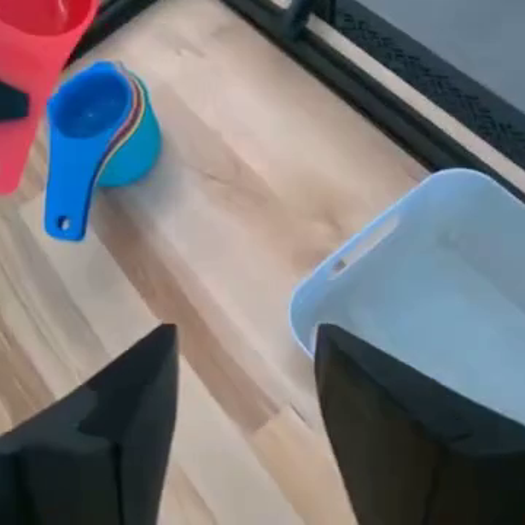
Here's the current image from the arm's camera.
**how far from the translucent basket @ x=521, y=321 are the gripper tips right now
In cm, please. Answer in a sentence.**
The Euclidean distance from the gripper fingertips to the translucent basket @ x=521, y=321 is 26.9 centimeters.

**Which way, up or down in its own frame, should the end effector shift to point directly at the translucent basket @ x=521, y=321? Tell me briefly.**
It's down in the gripper's frame.

